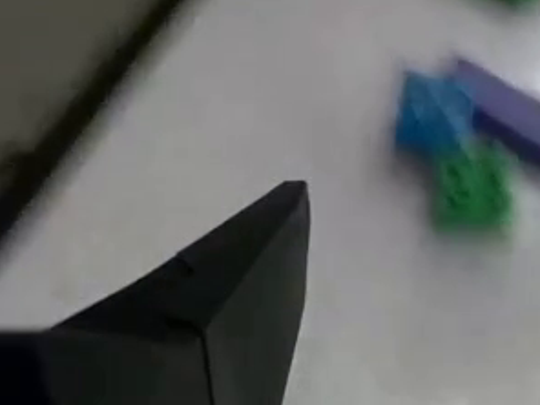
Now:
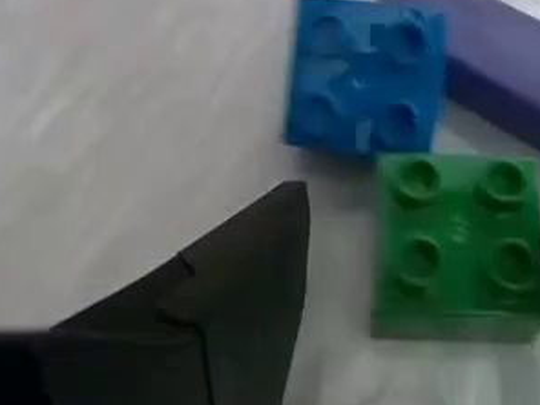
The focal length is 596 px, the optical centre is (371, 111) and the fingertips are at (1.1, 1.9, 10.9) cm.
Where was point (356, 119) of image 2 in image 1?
[427, 132]
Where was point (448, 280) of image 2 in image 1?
[469, 207]
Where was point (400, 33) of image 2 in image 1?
[449, 91]
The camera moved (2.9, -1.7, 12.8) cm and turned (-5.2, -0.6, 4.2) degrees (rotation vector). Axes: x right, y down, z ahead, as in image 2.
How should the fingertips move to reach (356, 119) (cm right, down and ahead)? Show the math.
Match in image 1: (427, 132)
Lens distortion: small
With the camera's turn undone = (427, 132) rotated by (5.2, 0.6, -4.2) degrees = (433, 74)
Disparity in x = 433 - 356 = 77 px
Pixels from centre = 433 - 371 = 62 px
Depth = (focal length * move right - pixels from centre * move ahead) / disparity = (596 * 2.9 - 62 * 12.8) / 77 = (1728.4 - 793.6) / 77 = 934.8 / 77 = 12.1 cm
Right of the camera = (x - centre x) * depth / focal length = (356 - 371) * 12.1 / 596 = -0.3 cm
Down from the camera = (y - centre y) * depth / focal length = (119 - 111) * 12.1 / 596 = 0.2 cm
Offset = (right, down, depth) - fingertips = (-0.3, 0.2, 12.1) - (1.1, 1.9, 10.9) = (-1.4, -1.7, 1.2) cm
Would the fingertips close on that exact spot? no
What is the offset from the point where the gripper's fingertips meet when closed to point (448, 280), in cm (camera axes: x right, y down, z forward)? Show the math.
Match in image 1: (469, 207)
Lens distortion: small
With the camera's turn undone = (469, 207) rotated by (5.2, 0.6, -4.2) degrees = (479, 145)
Disparity in y = 145 - 280 = -135 px
Pixels from centre = 145 - 111 = 34 px
Depth = (focal length * move down - pixels from centre * move ahead) / disparity = (596 * (-1.7) - 34 * 12.8) / (-135) = (-1013.2 - 435.2) / (-135) = -1448.4 / (-135) = 10.7 cm
Right of the camera = (x - centre x) * depth / focal length = (448 - 371) * 10.7 / 596 = 1.4 cm
Down from the camera = (y - centre y) * depth / focal length = (280 - 111) * 10.7 / 596 = 3.0 cm
Offset = (right, down, depth) - fingertips = (1.4, 3.0, 10.7) - (1.1, 1.9, 10.9) = (0.3, 1.1, -0.2) cm
Would the fingertips close on that exact spot? maybe
